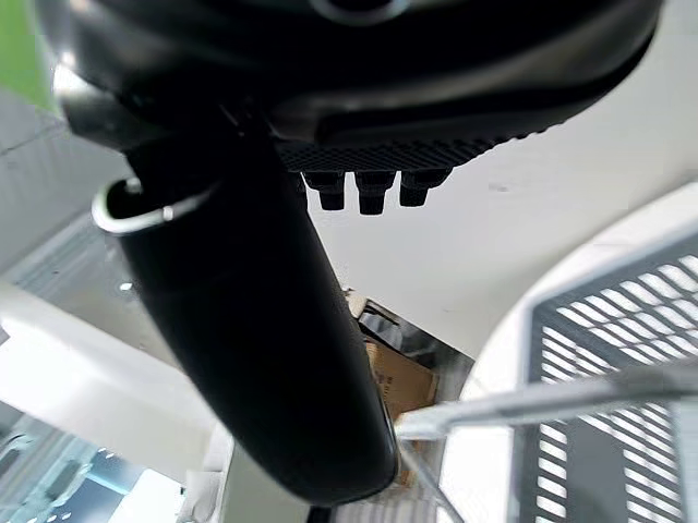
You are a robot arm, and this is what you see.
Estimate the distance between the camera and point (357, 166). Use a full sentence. The image puts point (357, 166) at a depth of 3.0 inches.
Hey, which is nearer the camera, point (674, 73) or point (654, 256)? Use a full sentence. Looking at point (674, 73) and point (654, 256), what sits nearer the lens is point (654, 256).
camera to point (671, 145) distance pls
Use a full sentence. The z-distance from the camera to point (671, 145) is 18.5 inches.
